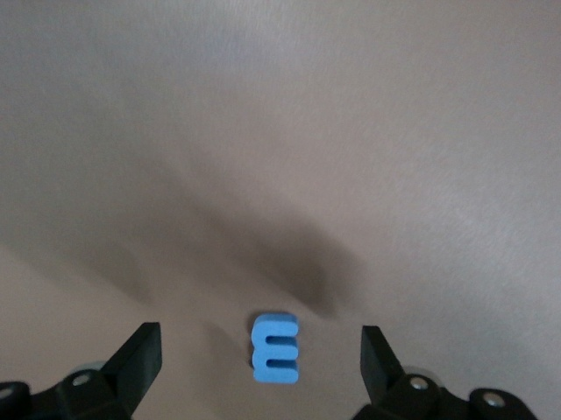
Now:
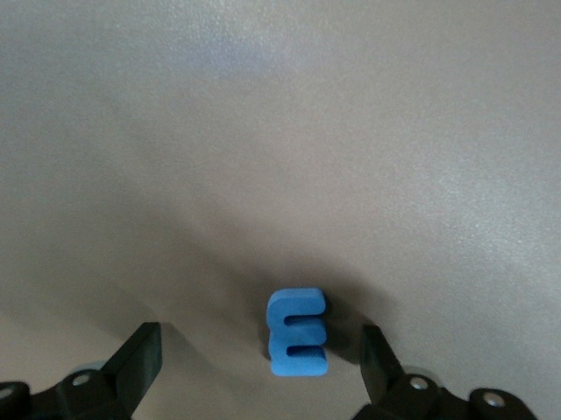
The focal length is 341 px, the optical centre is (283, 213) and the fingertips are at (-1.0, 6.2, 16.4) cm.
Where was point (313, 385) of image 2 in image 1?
[286, 390]
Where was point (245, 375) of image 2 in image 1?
[233, 379]
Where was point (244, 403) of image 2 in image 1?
[231, 401]
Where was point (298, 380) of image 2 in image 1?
[274, 386]
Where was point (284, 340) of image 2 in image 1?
[264, 355]
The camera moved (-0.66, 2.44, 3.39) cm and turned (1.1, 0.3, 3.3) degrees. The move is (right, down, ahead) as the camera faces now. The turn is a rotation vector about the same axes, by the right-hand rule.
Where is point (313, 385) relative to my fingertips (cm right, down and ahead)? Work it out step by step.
Match in image 1: (286, 390)
Lens distortion: small
Without the rotation = (286, 390) rotated by (-1.1, -0.3, -3.3) degrees = (295, 398)
Parallax in x = 295 − 313 = -18 px
Pixels from centre = 295 − 283 = 12 px
Depth = (focal length × move right − pixels from centre × move ahead) / parallax = (341 × (-0.66) − 12 × 3.39) / (-18) = (-225.06 − 40.68) / (-18) = -265.74 / (-18) = 14.8 cm
Right of the camera = (x − centre x) × depth / focal length = (313 − 283) × 14.8 / 341 = 1.3 cm
Down from the camera = (y − centre y) × depth / focal length = (385 − 213) × 14.8 / 341 = 7.5 cm
Offset = (right, down, depth) − fingertips = (1.3, 7.5, 14.8) − (-1.0, 6.2, 16.4) = (2.3, 1.3, -1.6) cm
Between the fingers? maybe
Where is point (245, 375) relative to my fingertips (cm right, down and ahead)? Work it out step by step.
Match in image 1: (233, 379)
Lens distortion: small
Without the rotation = (233, 379) rotated by (-1.1, -0.3, -3.3) degrees = (241, 390)
Parallax in y = 390 − 375 = 15 px
Pixels from centre = 390 − 213 = 177 px
Depth = (focal length × move down − pixels from centre × move ahead) / parallax = (341 × 2.44 − 177 × 3.39) / 15 = (832.04 − 600.03) / 15 = 232.01 / 15 = 15.5 cm
Right of the camera = (x − centre x) × depth / focal length = (245 − 283) × 15.5 / 341 = -1.7 cm
Down from the camera = (y − centre y) × depth / focal length = (375 − 213) × 15.5 / 341 = 7.4 cm
Offset = (right, down, depth) − fingertips = (-1.7, 7.4, 15.5) − (-1.0, 6.2, 16.4) = (-0.7, 1.2, -0.9) cm
Between the fingers? maybe
